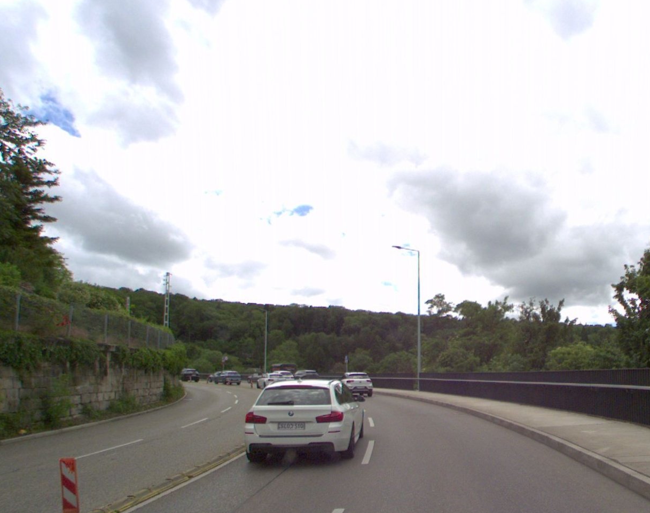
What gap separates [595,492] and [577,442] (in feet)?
9.80

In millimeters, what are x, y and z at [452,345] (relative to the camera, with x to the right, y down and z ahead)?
(11203, 7478, 44132)

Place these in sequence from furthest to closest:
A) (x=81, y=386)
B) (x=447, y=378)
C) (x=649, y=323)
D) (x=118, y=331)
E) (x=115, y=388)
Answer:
1. (x=447, y=378)
2. (x=118, y=331)
3. (x=115, y=388)
4. (x=81, y=386)
5. (x=649, y=323)

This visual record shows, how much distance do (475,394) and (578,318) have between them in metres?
6.84

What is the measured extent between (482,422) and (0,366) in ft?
41.8

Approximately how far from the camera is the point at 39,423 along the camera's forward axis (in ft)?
54.3

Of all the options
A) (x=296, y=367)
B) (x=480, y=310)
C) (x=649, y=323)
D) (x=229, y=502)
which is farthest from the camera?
(x=296, y=367)

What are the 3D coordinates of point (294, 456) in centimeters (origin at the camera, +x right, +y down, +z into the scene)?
(-46, 295, 774)

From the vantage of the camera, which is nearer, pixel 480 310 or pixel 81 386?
pixel 81 386

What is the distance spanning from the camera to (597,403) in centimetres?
1266

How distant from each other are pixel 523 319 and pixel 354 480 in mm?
24188

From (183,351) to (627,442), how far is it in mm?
30092

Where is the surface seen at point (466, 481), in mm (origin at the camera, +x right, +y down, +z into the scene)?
(1893, 2995, 6507)

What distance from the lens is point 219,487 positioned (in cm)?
731

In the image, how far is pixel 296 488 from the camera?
286 inches

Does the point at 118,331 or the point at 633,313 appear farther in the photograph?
the point at 118,331

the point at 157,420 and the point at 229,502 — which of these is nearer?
the point at 229,502

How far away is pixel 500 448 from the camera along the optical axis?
360 inches

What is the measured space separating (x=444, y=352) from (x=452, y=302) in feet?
16.9

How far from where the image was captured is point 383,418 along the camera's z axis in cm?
1687

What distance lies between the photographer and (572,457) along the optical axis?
757 centimetres

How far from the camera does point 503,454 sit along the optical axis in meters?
8.46

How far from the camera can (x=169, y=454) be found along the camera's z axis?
11178 millimetres
